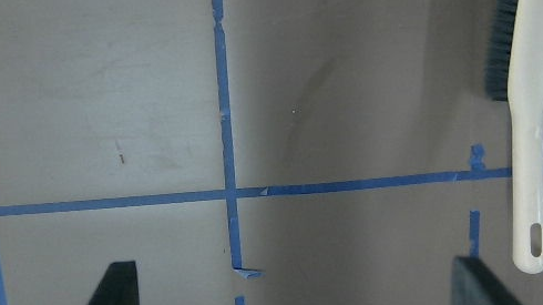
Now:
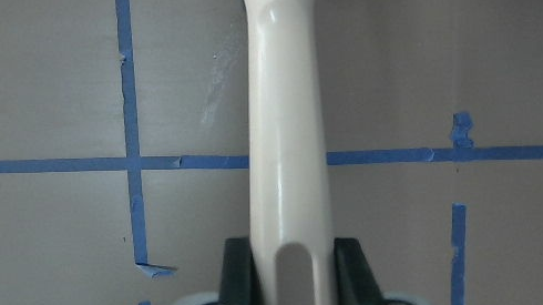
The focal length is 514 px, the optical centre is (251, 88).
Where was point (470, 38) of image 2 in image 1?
[482, 92]
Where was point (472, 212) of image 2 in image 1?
[485, 216]
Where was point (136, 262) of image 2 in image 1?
[234, 267]
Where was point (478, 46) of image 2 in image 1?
[488, 97]
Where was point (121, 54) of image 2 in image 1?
[221, 113]
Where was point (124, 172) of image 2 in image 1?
[224, 200]
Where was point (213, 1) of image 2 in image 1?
[292, 71]
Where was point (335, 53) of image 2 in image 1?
[384, 106]
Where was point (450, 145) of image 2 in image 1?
[468, 169]
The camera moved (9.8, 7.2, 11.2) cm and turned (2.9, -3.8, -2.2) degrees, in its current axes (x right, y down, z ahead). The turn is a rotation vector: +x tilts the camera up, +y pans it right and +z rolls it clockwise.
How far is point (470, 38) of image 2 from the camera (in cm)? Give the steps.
Match in image 1: (482, 92)
Lens distortion: small
Without the rotation = (482, 92) rotated by (-2.9, 3.8, 2.2) degrees = (524, 128)
Shift in y = 128 − 38 = 90 px
Pixels from centre = 128 − 88 = 40 px
Depth = (focal length × move down − pixels from centre × move ahead) ÷ shift = (514 × 7.2 − 40 × 11.2) ÷ 90 = (3700.8 − 448) ÷ 90 = 3252.8 ÷ 90 = 36.1 cm
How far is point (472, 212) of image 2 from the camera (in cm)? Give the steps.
Match in image 1: (485, 216)
Lens distortion: small
Without the rotation = (485, 216) rotated by (-2.9, 3.8, 2.2) degrees = (525, 259)
Shift in x = 525 − 472 = 53 px
Pixels from centre = 525 − 251 = 274 px
Depth = (focal length × move right − pixels from centre × move ahead) ÷ shift = (514 × 9.8 − 274 × 11.2) ÷ 53 = (5037.2 − 3068.8) ÷ 53 = 1968.4 ÷ 53 = 37.1 cm
